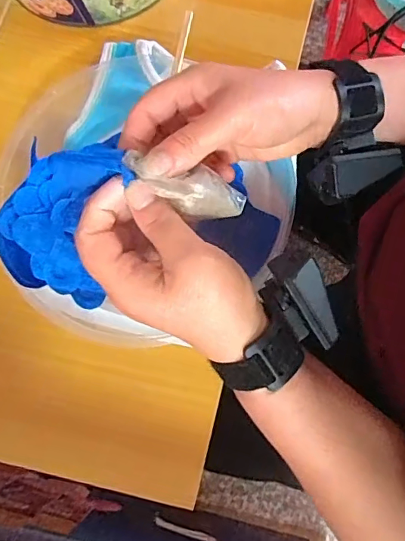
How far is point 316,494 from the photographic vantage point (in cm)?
31.2

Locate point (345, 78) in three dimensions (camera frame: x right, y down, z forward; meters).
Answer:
(0.096, -0.131, 0.282)

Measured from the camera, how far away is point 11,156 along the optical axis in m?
0.414

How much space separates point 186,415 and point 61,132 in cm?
26.4

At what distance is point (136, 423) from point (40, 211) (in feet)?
0.606

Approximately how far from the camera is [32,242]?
0.382 metres

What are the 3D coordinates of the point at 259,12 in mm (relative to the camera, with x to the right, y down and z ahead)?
(59, -260, 423)

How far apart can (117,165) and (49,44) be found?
0.243m

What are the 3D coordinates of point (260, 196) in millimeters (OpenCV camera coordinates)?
(55, -70, 394)

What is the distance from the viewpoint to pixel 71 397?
0.413 meters

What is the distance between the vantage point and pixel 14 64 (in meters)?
0.448

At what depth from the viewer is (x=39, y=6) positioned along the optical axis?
0.429 metres

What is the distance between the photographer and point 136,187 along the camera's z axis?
282 millimetres

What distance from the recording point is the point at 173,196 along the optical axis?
0.924ft

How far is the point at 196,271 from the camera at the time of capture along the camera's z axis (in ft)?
0.886
